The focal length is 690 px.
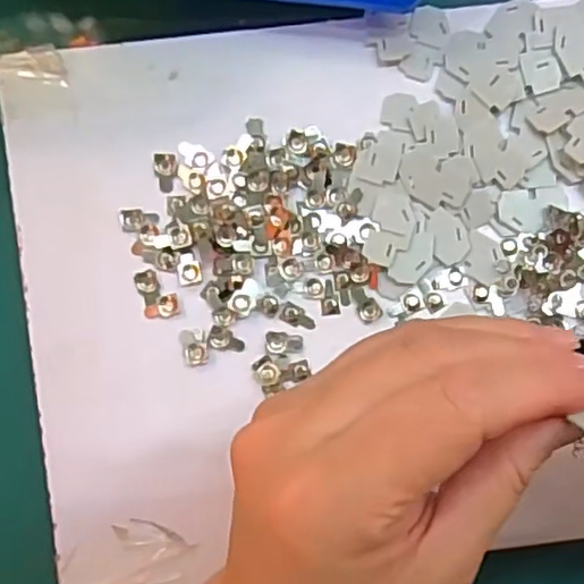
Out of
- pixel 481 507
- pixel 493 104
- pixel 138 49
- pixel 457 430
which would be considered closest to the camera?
pixel 457 430

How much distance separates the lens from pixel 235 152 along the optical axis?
27.0 centimetres

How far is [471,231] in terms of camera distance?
25.6 centimetres

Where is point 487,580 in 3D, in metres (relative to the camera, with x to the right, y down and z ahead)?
(0.077, 0.113, 0.251)

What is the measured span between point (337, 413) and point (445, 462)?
0.028 meters

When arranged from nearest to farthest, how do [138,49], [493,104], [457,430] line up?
1. [457,430]
2. [493,104]
3. [138,49]

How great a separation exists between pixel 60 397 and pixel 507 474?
175 mm

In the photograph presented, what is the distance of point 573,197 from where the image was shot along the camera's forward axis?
254 mm

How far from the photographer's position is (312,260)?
0.867ft

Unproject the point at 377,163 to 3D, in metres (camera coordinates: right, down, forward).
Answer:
(0.034, -0.047, 0.262)

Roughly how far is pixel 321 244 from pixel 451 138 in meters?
0.062

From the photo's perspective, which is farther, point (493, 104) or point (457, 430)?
point (493, 104)

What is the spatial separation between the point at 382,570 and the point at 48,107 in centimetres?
21.4

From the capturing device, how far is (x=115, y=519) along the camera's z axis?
0.265 m

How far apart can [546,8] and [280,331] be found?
157mm

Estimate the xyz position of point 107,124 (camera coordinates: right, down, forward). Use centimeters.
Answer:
(-6.5, -6.1, 28.4)

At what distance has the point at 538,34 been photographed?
258mm

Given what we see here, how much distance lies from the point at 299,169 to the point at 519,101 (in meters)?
0.086

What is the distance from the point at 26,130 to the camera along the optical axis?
284 mm

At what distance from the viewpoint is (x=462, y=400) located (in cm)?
14.6

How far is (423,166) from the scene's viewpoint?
259 millimetres

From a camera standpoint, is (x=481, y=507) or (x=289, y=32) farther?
(x=289, y=32)
